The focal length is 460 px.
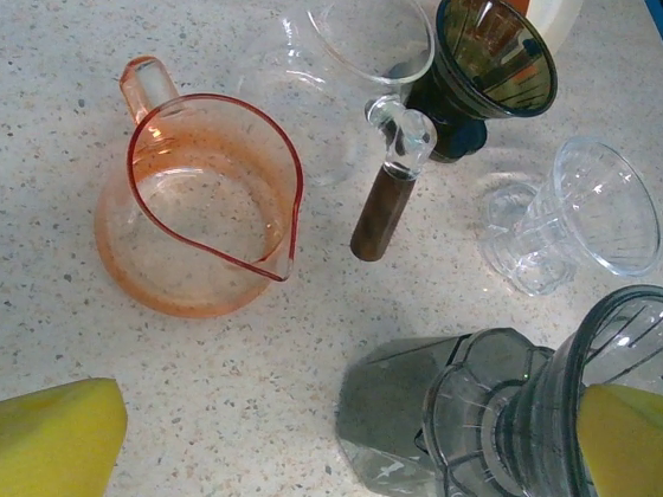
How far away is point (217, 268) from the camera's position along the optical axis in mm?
272

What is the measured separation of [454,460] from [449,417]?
1.7 cm

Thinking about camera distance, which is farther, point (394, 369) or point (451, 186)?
point (451, 186)

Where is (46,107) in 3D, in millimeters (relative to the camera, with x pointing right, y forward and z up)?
(-162, 263, 81)

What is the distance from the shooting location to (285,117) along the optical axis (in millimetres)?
326

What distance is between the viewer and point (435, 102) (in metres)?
0.339

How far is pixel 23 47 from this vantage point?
0.877ft

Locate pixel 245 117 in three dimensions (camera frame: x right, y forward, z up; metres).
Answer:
(-0.041, 0.221, 0.063)

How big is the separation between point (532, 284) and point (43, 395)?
0.353 m

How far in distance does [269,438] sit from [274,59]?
10.12 inches

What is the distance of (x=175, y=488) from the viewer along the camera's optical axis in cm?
23.2

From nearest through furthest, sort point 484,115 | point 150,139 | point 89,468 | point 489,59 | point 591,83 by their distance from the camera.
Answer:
point 89,468 < point 150,139 < point 484,115 < point 489,59 < point 591,83

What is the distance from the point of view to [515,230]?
1.229 feet

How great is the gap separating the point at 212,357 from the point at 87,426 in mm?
178

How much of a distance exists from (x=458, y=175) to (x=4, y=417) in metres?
0.351

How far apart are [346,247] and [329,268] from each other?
20 millimetres

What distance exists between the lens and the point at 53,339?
0.757 ft

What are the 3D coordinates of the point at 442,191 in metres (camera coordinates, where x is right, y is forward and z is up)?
(0.088, 0.364, 0.046)

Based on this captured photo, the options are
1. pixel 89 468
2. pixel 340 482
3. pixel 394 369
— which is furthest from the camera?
pixel 340 482

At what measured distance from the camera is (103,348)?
0.781 feet

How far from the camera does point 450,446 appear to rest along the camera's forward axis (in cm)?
18.6

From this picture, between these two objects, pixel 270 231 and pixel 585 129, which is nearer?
pixel 270 231
